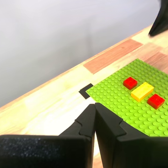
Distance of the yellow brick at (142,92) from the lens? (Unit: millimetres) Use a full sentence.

The yellow brick at (142,92) lies at roughly 414 mm from the camera.

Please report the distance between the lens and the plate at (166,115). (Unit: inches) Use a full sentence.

Looking through the camera, the plate at (166,115) is about 14.7 in away.

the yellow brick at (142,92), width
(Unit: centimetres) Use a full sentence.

To grasp the yellow brick at (142,92), the gripper must open about 3.6 cm.

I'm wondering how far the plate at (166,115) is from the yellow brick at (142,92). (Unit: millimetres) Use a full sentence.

The estimated distance from the plate at (166,115) to the yellow brick at (142,92) is 89 mm.

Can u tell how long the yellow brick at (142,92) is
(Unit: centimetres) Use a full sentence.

The overall length of the yellow brick at (142,92) works out to 7.0 cm.

